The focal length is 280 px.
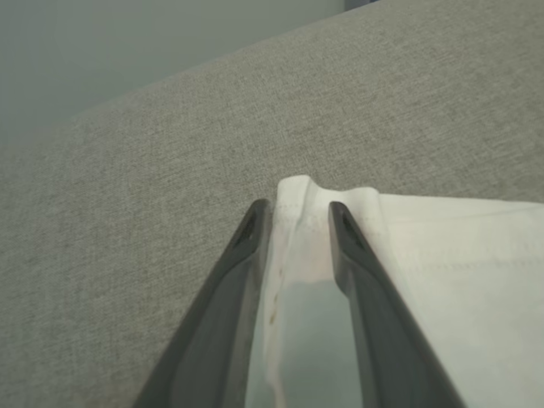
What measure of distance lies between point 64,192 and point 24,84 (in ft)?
1.235

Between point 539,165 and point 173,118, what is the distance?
0.160m

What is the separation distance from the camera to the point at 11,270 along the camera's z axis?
0.405 feet

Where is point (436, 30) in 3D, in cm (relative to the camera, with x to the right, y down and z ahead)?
(8.4, -9.0, 13.2)

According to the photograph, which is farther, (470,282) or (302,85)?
(302,85)

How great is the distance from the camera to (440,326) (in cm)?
8.3

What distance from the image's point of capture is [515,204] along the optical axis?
3.49 inches

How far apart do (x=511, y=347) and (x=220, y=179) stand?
0.378ft

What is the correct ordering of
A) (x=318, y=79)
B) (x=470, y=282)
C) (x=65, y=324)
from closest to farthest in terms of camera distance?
(x=470, y=282), (x=65, y=324), (x=318, y=79)

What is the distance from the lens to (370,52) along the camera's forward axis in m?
0.134

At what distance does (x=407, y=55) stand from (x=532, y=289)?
0.112 metres

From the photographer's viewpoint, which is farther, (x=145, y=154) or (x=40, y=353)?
(x=145, y=154)

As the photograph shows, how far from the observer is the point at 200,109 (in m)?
0.143

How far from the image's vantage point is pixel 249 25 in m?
0.408

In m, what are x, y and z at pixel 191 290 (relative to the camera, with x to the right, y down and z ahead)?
(-0.029, 0.031, 0.102)

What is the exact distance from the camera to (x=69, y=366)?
0.101 meters

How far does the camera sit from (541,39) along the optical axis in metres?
0.115

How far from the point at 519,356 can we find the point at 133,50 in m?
0.492

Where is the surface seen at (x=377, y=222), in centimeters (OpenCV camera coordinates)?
(3.8, 0.7, 9.7)

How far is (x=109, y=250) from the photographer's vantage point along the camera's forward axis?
4.58 inches

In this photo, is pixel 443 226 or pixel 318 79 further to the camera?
pixel 318 79

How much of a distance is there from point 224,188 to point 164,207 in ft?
0.088

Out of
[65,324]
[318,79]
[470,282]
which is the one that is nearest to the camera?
[470,282]
